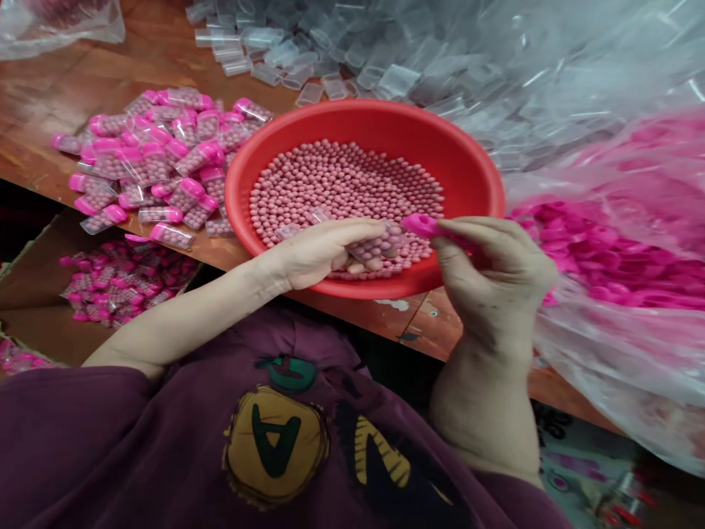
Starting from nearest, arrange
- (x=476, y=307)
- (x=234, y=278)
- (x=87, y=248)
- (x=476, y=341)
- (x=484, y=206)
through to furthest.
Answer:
(x=234, y=278) → (x=476, y=307) → (x=476, y=341) → (x=484, y=206) → (x=87, y=248)

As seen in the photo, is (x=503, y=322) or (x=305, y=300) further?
(x=305, y=300)

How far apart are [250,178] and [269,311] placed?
0.926 ft

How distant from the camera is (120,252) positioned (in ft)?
1.674

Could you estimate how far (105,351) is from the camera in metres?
0.175

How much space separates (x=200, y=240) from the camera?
31.7 centimetres

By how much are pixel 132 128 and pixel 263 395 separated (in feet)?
1.634

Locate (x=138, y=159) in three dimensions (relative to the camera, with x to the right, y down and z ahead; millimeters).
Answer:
(-300, -207, 251)

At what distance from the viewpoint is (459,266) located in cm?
24.5

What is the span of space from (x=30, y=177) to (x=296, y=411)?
1.965ft

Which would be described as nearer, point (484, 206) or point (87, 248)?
point (484, 206)

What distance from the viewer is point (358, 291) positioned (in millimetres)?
281

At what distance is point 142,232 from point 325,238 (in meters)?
0.323

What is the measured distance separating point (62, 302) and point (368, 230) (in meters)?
0.879

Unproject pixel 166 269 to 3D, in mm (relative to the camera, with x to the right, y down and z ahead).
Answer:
(-554, 23, 573)

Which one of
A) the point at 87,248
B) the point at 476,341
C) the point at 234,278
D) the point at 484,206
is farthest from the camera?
the point at 87,248

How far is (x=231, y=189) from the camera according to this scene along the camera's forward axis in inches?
9.53

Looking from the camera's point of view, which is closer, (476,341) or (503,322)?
(503,322)

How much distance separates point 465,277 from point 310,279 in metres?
0.128

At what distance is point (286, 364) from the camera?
0.258 metres

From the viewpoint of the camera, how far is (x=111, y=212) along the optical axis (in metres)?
0.259

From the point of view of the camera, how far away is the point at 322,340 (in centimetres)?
36.7

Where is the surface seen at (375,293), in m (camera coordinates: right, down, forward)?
(0.022, 0.042, 0.283)
